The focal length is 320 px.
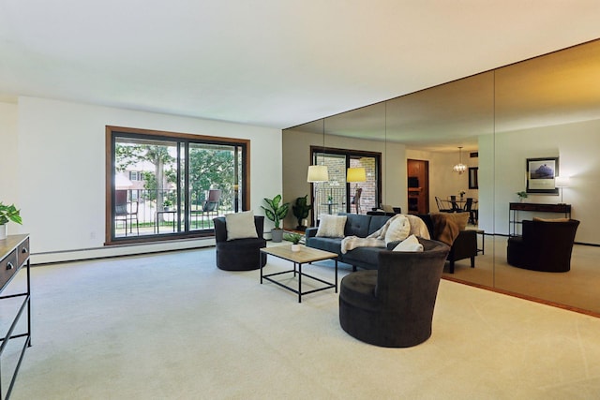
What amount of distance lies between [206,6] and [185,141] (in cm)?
426

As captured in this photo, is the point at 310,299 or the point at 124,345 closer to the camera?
the point at 124,345

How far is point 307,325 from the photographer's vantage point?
285 centimetres

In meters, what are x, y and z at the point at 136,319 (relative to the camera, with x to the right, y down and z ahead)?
(-1.53, 1.12, 2.98)

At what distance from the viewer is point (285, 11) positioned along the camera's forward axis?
103 inches

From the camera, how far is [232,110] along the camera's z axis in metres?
5.85

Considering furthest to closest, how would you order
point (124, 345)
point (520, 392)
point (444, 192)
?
point (444, 192)
point (124, 345)
point (520, 392)

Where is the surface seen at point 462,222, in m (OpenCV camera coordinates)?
(2.23, 0.31, 4.37)

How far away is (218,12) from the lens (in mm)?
2627

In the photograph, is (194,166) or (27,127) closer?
(27,127)

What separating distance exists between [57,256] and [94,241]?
0.55 metres

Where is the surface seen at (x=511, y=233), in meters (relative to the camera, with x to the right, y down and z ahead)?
(2.68, 0.43, 4.04)

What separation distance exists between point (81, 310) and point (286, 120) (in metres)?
4.94

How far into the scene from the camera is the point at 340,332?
2701 millimetres

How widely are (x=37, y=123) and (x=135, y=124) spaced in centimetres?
142

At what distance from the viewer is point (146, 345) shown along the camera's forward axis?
2492 mm

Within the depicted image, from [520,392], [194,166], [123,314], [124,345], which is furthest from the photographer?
[194,166]

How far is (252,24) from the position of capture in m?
2.82

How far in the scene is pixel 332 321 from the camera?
2.92 metres

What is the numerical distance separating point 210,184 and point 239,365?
513 cm

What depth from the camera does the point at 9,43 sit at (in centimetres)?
318

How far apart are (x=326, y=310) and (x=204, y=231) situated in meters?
4.26
